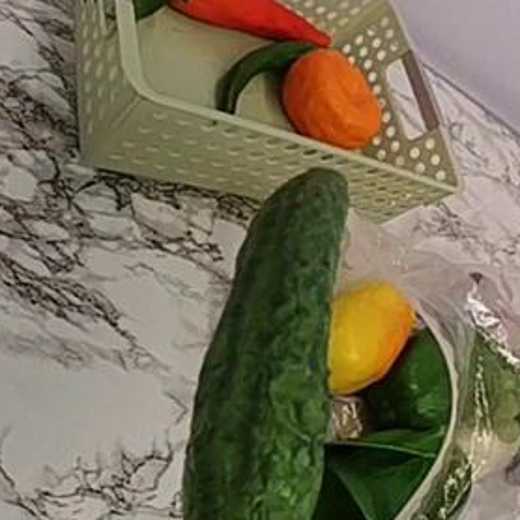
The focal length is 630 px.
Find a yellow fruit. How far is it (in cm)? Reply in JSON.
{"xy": [373, 320], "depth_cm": 38.3}
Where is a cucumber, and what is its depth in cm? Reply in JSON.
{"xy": [260, 410], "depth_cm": 10.1}
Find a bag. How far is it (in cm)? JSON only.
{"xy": [464, 451], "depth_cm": 33.4}
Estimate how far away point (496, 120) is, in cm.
79.5
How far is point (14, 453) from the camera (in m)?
0.28
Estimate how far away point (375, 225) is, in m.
0.51
